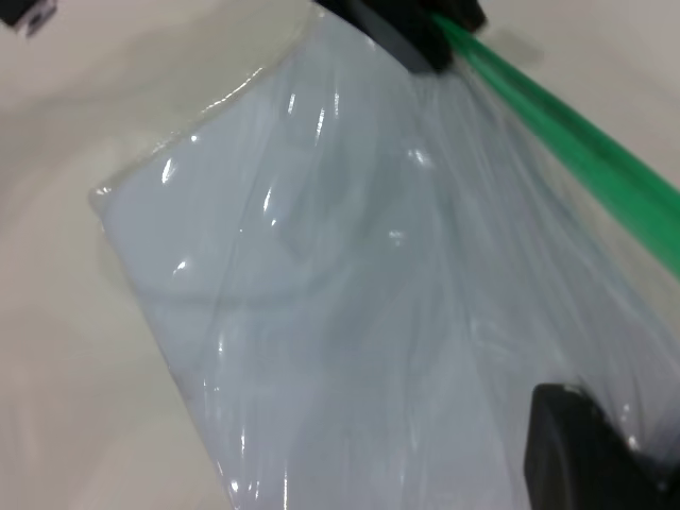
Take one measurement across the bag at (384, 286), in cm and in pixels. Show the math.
True size ≈ 19.0 cm
Endpoints: (176, 384), (567, 201)
Apparent size = √((567 − 176)² + (384 − 201)²) = 432 px
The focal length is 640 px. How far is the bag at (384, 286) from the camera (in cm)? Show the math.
Depth = focal length × true size / apparent size = 640 × 19.0 / 432 = 28.1 cm
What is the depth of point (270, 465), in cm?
27.1
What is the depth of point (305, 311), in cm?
28.8
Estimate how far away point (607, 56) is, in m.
0.29
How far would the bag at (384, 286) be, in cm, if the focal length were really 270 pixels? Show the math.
Depth = focal length × true size / apparent size = 270 × 19.0 / 432 = 11.9 cm
